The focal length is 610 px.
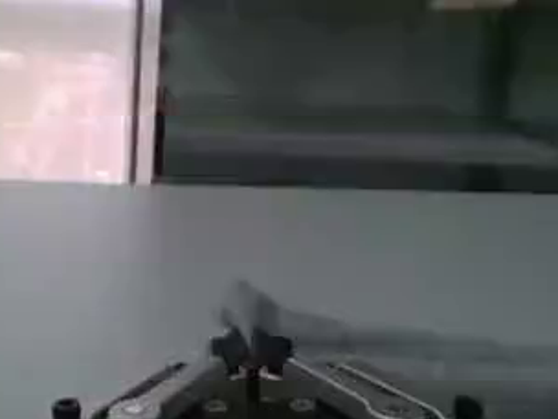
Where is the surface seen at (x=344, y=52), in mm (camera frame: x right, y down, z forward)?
(160, -399, 1556)

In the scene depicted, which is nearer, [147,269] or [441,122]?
[147,269]

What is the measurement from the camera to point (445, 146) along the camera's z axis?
4.254 ft

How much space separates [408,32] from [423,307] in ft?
4.27

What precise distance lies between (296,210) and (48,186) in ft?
0.77

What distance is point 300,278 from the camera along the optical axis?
43.4 centimetres

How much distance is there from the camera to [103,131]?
1.66 m

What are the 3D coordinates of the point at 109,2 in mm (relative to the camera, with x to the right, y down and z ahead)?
(-452, -548, 1553)

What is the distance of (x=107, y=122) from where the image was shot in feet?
5.43

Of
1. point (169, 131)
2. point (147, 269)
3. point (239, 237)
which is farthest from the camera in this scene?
point (169, 131)

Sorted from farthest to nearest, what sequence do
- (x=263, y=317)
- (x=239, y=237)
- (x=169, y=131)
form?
(x=169, y=131) → (x=239, y=237) → (x=263, y=317)

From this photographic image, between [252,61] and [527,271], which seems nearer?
[527,271]

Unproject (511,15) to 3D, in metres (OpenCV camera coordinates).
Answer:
(0.584, -0.494, 1.600)

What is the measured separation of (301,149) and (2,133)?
91.1 cm

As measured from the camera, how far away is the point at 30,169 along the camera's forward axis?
1.65m

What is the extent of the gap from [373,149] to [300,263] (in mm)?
822

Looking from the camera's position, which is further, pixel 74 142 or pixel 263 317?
pixel 74 142

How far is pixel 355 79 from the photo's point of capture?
159.0 cm

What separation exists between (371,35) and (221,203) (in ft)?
3.66

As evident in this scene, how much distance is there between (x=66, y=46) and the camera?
1.57m

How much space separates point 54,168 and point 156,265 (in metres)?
1.37

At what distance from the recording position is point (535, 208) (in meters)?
0.68

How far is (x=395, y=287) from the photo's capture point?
442 millimetres
